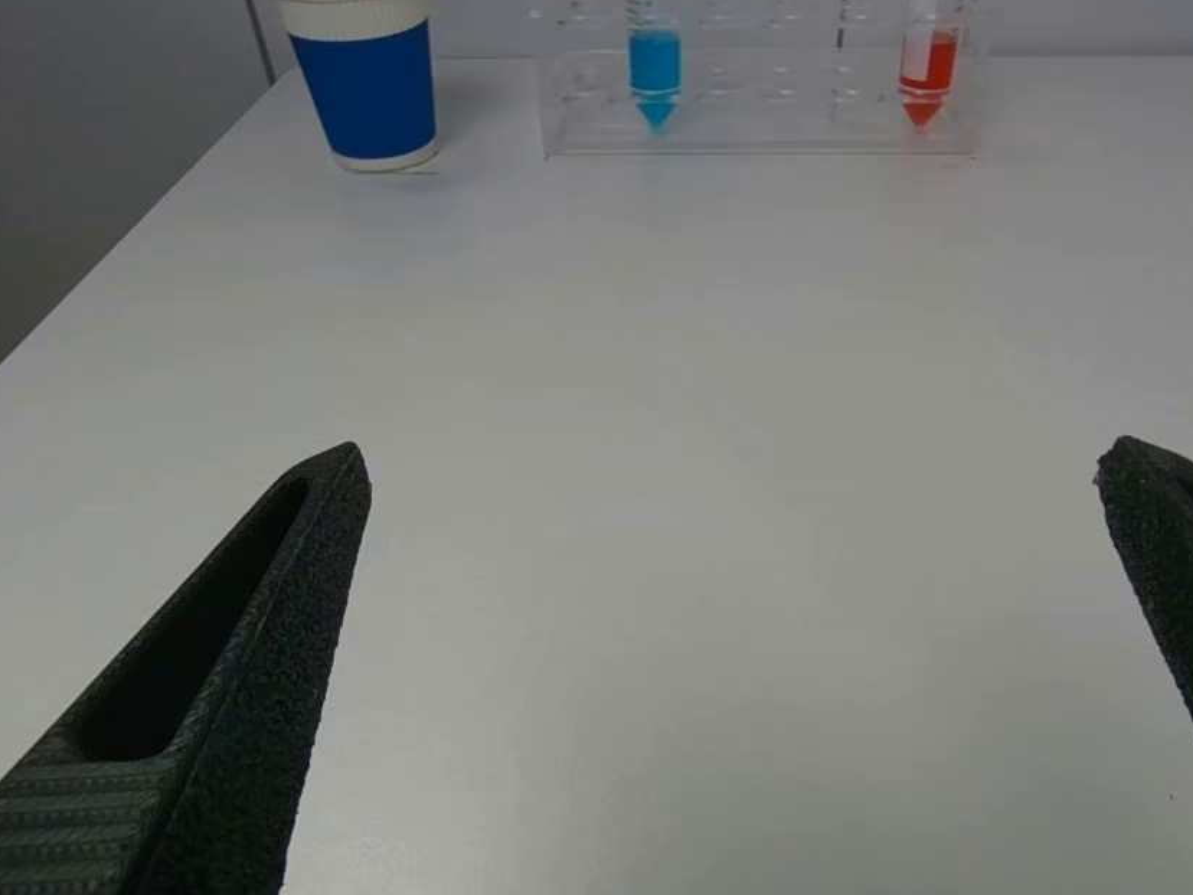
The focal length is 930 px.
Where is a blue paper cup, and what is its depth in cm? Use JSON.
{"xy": [389, 61], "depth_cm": 47.9}
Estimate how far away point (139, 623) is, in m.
0.277
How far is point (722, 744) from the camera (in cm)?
24.4
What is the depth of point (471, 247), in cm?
45.0
